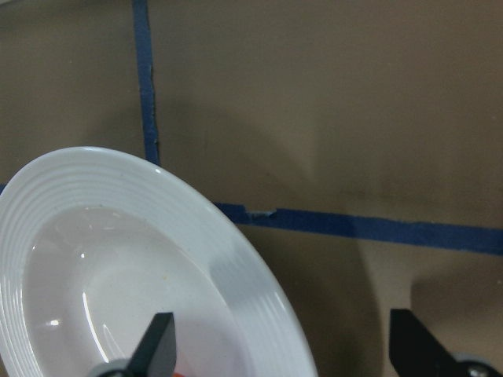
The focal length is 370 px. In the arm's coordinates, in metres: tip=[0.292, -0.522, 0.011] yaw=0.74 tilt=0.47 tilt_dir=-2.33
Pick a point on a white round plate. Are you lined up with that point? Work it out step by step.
White round plate: pixel (111, 243)
Where the gripper would land: (280, 319)
Offset right in the image ≈ -0.100 m
Offset up in the image ≈ 0.025 m
Image right, in the arm's axes = (cos(yaw), sin(yaw)) = (cos(0.74), sin(0.74)) = (0.738, 0.674)
Image up, in the arm's axes = (-sin(yaw), cos(yaw)) = (-0.674, 0.738)
Move = offset right · image right + offset up · image up = -0.100 · (0.738, 0.674) + 0.025 · (-0.674, 0.738) = (-0.091, -0.049) m
Target = tip + move = (0.292, -0.522) + (-0.091, -0.049) = (0.201, -0.571) m
Distance to move = √((-0.091)² + (-0.049)²) = 0.103 m
Lined up (within 0.02 m)? 0.103 ≥ 0.02, so no
